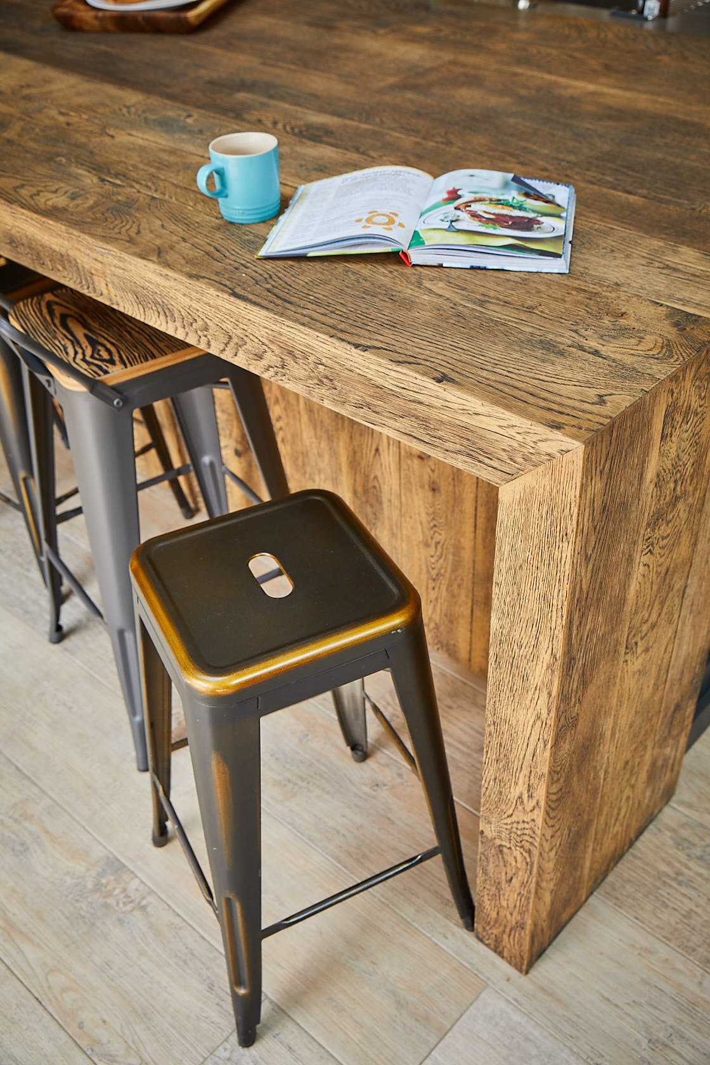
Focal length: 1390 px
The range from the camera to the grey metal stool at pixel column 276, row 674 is 1.51 m.
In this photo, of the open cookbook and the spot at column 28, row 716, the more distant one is the spot at column 28, row 716.
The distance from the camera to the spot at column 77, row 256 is 1.78 m.
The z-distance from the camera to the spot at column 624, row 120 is 2.01 m.
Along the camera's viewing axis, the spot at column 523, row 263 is 1.62 m out.
